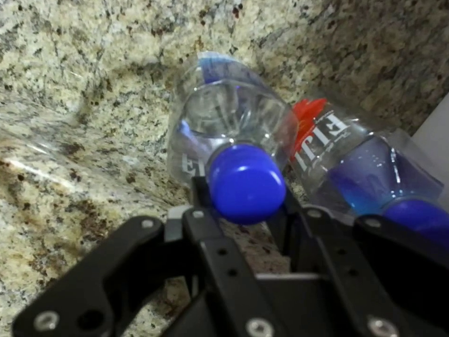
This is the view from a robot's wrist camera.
If the camera were pointing due north, would the blue cap at (x=246, y=184) be west or east of the blue-labelled bottle at (x=365, y=172)?
west
Which side edge of the image is the blue-labelled bottle at (x=365, y=172) not nearer to than the blue-capped bottle at (x=233, y=124), left or right?
left
